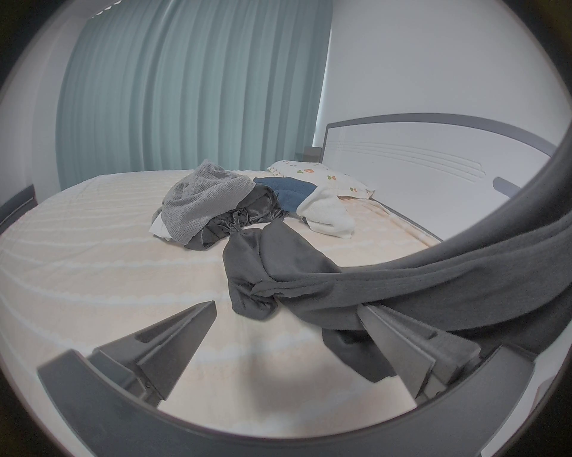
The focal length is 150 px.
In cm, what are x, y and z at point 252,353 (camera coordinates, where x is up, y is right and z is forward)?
(-12.8, -3.3, 12.8)

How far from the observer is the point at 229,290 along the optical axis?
18.1 cm

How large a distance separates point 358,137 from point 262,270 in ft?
3.089

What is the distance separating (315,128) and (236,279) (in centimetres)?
165.2

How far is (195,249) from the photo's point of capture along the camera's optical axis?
25.5 centimetres

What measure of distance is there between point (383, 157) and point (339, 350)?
78.1cm

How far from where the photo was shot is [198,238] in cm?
25.1

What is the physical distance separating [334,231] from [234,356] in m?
0.313

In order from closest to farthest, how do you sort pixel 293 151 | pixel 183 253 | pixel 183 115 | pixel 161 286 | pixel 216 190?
pixel 161 286 < pixel 183 253 < pixel 216 190 < pixel 183 115 < pixel 293 151

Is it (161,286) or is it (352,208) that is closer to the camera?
(161,286)

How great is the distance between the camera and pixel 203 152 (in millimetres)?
1241

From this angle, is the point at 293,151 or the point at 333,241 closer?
the point at 333,241

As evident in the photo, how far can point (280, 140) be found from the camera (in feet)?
4.614

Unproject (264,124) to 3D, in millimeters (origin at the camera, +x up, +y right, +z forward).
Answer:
(966, -193, 1264)

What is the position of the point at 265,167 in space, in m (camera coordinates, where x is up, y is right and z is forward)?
(0.614, -0.197, 1.486)

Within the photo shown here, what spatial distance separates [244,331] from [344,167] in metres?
1.013

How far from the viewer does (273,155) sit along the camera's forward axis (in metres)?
1.455

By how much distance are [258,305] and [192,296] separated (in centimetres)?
9.2

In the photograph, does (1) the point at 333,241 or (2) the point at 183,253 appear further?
(1) the point at 333,241

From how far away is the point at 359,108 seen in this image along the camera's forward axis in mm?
752

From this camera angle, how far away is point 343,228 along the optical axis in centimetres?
35.4

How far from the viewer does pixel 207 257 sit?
24.5 cm

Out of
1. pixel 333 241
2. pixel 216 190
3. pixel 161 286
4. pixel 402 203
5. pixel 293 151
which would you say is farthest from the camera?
pixel 293 151
